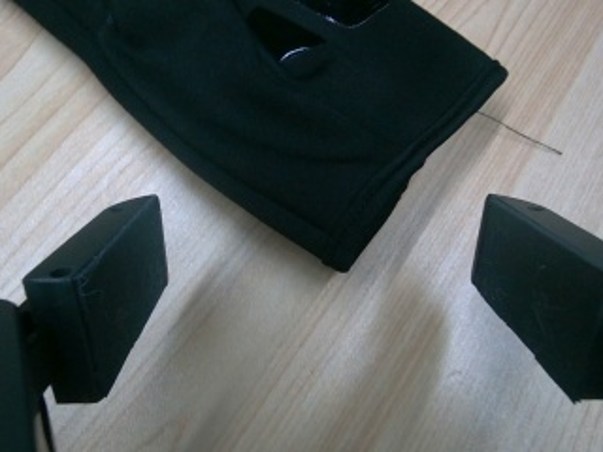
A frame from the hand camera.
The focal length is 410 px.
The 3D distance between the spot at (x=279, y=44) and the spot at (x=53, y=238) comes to 0.09 metres.
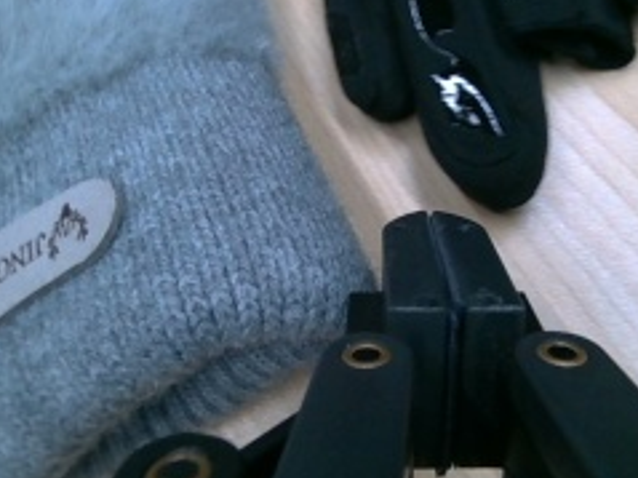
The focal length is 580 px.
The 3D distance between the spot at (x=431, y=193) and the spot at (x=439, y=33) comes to 0.04 metres.
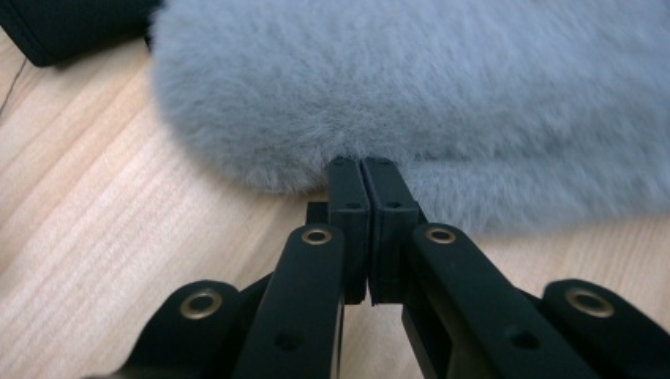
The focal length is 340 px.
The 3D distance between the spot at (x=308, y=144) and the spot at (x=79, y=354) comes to 0.09 metres.
